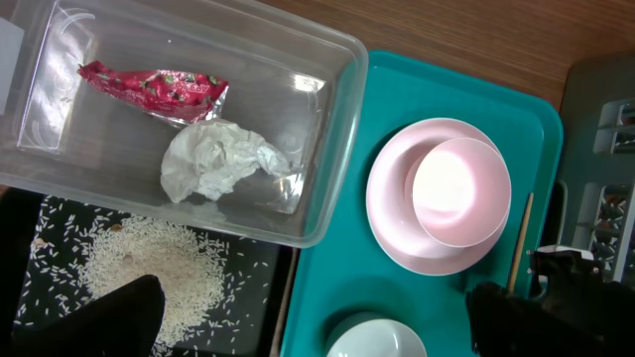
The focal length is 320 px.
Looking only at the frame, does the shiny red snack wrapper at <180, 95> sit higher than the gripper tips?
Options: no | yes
yes
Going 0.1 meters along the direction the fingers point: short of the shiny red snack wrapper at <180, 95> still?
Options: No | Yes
Yes
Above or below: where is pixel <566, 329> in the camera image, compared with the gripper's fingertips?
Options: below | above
below
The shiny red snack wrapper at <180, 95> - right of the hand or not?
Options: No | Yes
No
